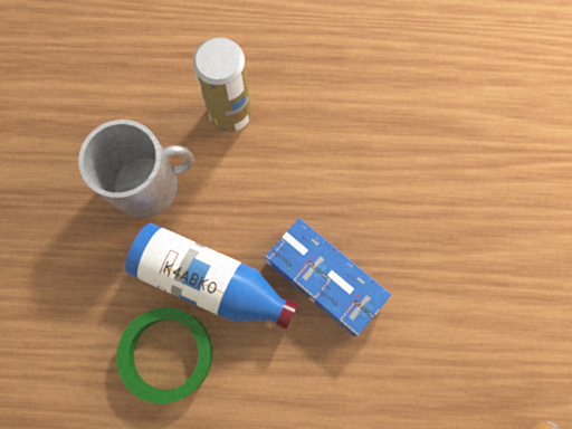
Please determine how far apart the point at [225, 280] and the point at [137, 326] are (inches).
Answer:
5
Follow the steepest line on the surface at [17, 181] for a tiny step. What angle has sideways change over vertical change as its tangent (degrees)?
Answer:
90
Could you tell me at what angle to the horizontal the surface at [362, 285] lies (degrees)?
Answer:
0
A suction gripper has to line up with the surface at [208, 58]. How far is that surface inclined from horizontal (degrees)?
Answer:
0
